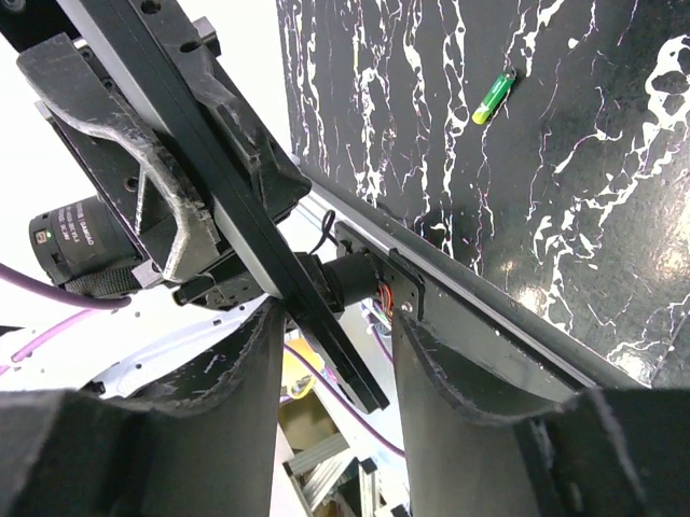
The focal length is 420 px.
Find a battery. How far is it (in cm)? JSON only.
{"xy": [504, 81], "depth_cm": 29.4}
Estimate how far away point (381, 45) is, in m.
0.413
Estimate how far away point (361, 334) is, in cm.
67.8
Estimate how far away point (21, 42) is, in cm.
17.2
